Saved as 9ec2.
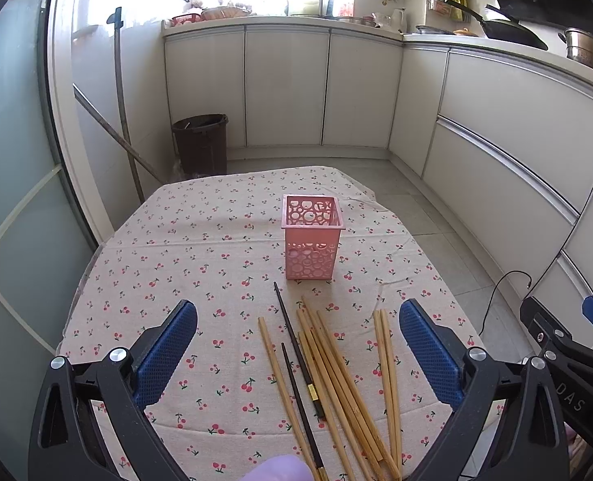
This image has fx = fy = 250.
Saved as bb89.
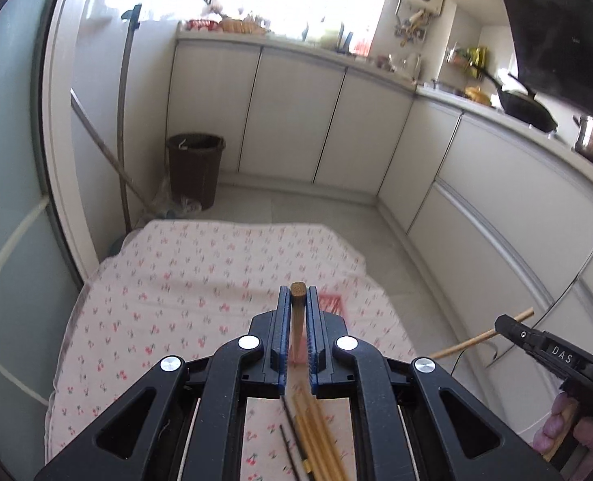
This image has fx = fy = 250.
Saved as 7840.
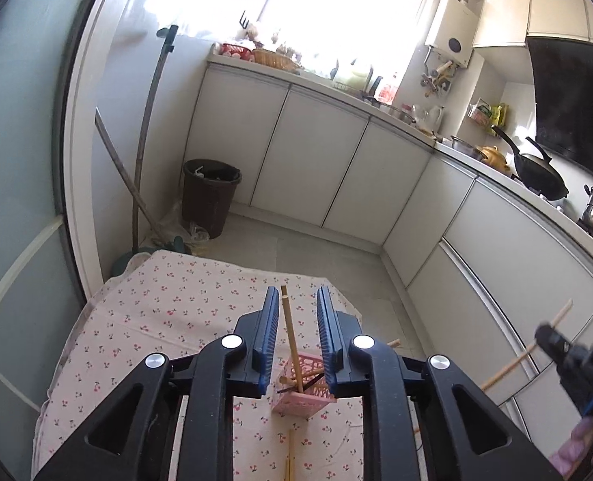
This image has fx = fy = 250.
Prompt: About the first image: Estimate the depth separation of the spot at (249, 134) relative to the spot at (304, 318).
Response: 34.9 inches.

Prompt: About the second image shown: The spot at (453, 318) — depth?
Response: 31.8 inches.

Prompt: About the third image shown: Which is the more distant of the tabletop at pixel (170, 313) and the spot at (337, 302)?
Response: The spot at (337, 302).

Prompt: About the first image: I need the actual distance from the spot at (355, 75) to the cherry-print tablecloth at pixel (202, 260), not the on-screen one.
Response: 45.9 inches.

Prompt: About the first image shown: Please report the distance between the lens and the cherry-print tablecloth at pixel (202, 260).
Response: 15.2 inches.

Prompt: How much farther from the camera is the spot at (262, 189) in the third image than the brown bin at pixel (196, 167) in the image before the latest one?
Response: 13.3 inches.

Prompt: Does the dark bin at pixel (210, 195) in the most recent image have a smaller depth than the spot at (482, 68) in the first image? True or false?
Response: False.

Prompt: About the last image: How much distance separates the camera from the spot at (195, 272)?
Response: 21.3 inches.

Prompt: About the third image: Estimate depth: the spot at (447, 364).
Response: 2.5 inches.

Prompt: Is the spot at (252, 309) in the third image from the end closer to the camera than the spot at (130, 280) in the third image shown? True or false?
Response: True.

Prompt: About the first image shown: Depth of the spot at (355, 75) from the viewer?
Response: 40.7 inches.

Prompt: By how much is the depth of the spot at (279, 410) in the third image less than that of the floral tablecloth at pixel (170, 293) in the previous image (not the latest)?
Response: 2.4 inches.

